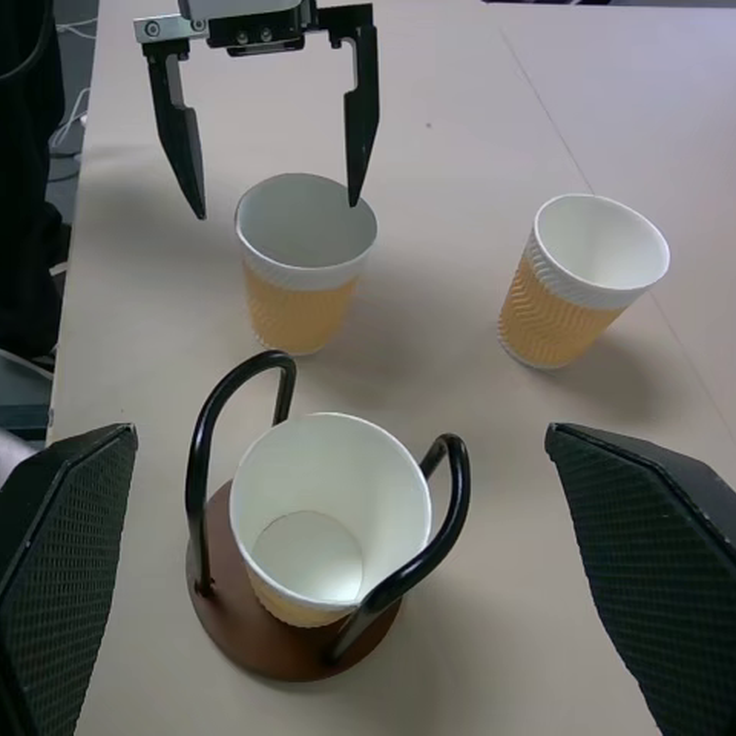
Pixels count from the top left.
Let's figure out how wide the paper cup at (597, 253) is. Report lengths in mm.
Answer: around 64 mm
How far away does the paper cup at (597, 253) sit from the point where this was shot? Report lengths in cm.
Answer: around 35.0 cm
